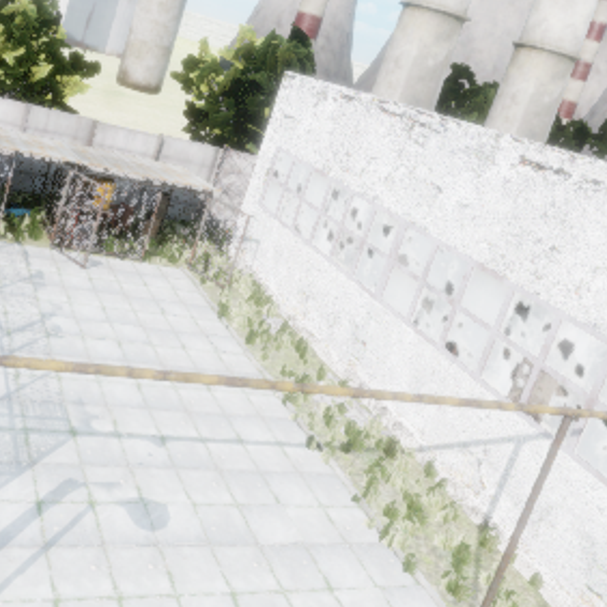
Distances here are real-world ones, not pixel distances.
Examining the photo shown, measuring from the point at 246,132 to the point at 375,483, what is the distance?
1886 cm

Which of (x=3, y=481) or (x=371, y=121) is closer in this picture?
(x=3, y=481)

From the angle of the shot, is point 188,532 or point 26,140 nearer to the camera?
point 188,532

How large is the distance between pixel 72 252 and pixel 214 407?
8.91 m

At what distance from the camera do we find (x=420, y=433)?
19172 mm

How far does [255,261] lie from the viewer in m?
26.8

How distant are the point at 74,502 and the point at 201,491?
2699mm

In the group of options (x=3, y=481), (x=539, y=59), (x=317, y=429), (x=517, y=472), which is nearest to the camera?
(x=3, y=481)

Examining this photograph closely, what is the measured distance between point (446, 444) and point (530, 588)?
327 centimetres

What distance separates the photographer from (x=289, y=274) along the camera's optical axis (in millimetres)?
24723

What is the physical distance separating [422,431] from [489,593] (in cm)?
555

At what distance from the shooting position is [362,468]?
1791cm

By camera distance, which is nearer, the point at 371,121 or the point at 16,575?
the point at 16,575

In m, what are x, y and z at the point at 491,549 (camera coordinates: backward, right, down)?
(-16.76, 3.64, 4.81)

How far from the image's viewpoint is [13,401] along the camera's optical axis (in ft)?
48.1

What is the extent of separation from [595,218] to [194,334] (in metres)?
11.0

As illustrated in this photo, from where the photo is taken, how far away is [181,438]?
52.5 feet

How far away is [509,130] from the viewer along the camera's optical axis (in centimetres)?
3426

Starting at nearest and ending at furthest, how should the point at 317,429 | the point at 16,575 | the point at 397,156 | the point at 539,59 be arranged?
the point at 16,575 < the point at 317,429 < the point at 397,156 < the point at 539,59

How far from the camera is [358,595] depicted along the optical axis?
1394cm

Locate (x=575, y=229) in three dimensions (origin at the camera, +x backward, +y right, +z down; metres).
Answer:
(-15.82, 5.56, -1.74)

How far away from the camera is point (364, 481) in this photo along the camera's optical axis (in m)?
17.2

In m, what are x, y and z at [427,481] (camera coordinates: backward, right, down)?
(-18.56, 2.70, 3.95)
